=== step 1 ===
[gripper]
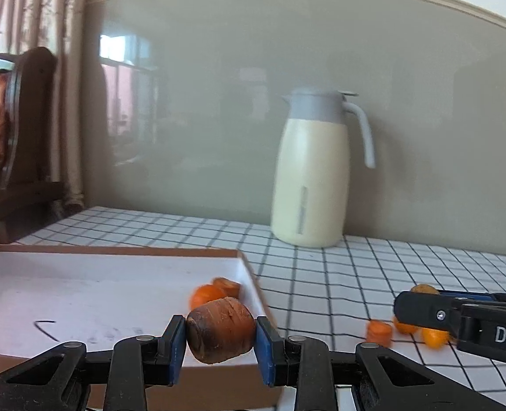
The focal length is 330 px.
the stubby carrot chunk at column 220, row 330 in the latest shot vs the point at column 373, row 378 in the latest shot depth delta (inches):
2.2
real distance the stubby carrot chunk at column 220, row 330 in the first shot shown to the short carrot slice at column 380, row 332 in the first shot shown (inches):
8.5
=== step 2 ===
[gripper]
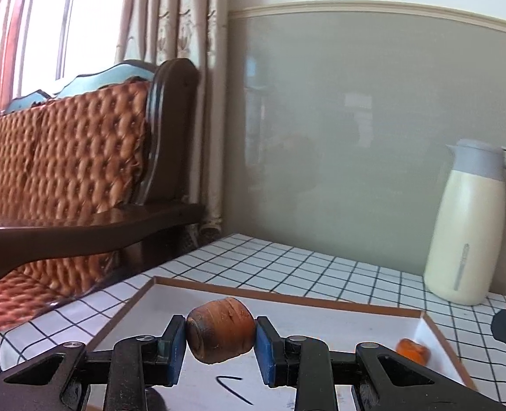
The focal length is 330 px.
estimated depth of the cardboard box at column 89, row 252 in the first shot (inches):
14.2
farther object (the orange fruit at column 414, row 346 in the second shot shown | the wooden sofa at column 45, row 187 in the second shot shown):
wooden sofa
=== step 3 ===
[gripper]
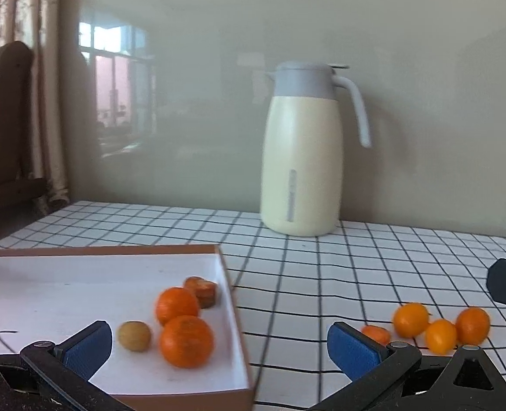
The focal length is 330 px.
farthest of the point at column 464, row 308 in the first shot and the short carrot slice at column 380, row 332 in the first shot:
short carrot slice at column 380, row 332 in the first shot
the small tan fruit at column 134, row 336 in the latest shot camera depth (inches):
8.9
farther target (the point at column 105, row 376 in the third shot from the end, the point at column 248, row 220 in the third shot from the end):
point at column 248, row 220 in the third shot from the end
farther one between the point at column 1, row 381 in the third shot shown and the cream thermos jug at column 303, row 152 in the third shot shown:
cream thermos jug at column 303, row 152 in the third shot shown
